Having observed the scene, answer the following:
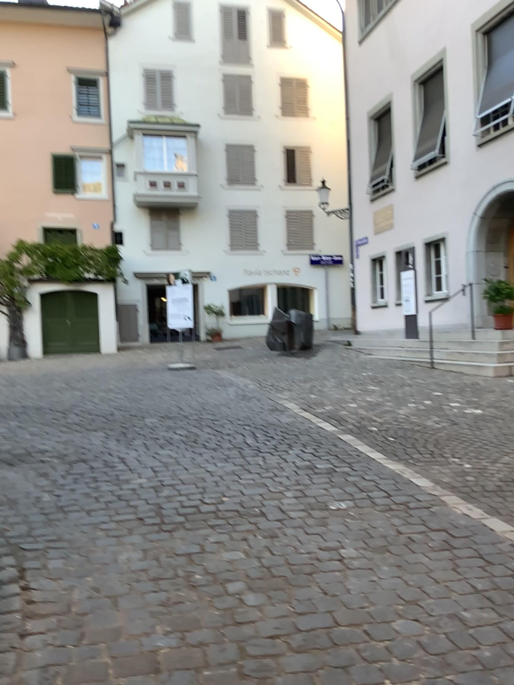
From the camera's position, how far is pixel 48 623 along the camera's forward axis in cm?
236

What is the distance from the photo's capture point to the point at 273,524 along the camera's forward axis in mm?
3473

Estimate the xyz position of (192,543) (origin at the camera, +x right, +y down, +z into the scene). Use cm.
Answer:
(-35, 117, 319)

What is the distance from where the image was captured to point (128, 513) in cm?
366

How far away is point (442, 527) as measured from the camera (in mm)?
3432

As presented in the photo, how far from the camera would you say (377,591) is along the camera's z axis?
2.64 meters

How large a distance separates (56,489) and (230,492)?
1.29 m

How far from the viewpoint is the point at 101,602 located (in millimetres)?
2537

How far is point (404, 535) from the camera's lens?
10.8ft

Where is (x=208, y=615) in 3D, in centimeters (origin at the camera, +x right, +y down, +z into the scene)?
(-20, 120, 243)

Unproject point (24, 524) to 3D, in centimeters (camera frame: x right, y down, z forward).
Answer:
(-143, 117, 350)

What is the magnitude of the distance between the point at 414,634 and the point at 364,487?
189 cm

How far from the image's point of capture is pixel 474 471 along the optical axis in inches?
179

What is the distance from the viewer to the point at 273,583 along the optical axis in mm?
2715
